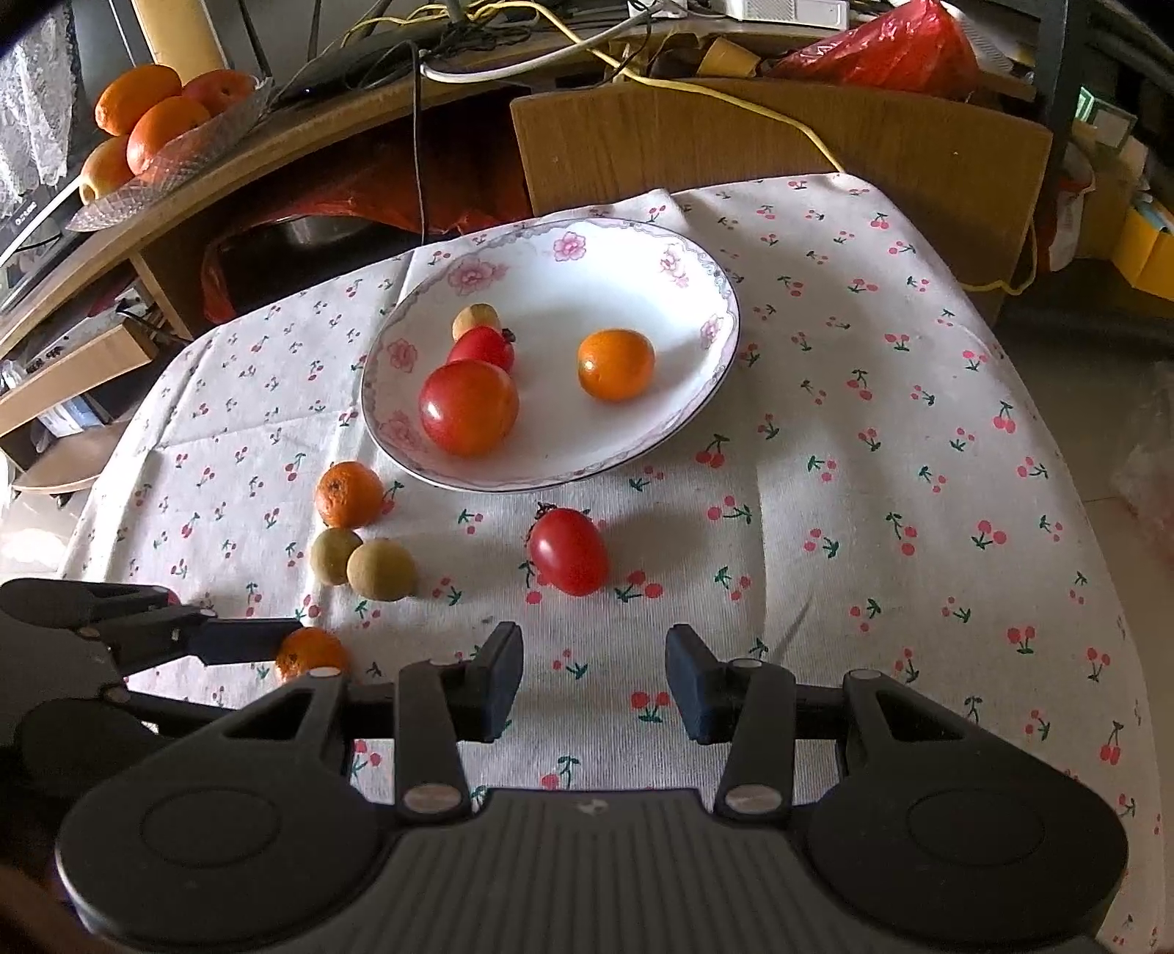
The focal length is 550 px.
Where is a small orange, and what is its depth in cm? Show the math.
Location: (617, 359)
Endpoints: (578, 365), (654, 365)
Apparent span = 654 - 578 = 76 px
Actual span ≈ 3.2 cm
Distance from the camera = focal length * actual span / apparent span = 550 * 3.2 / 76 = 23.2 cm
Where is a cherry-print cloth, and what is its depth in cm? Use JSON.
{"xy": [870, 498], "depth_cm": 19.6}
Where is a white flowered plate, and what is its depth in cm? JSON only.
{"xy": [569, 279], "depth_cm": 28.5}
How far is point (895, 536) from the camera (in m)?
0.188
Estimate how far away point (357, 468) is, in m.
0.229
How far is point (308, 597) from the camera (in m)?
0.226
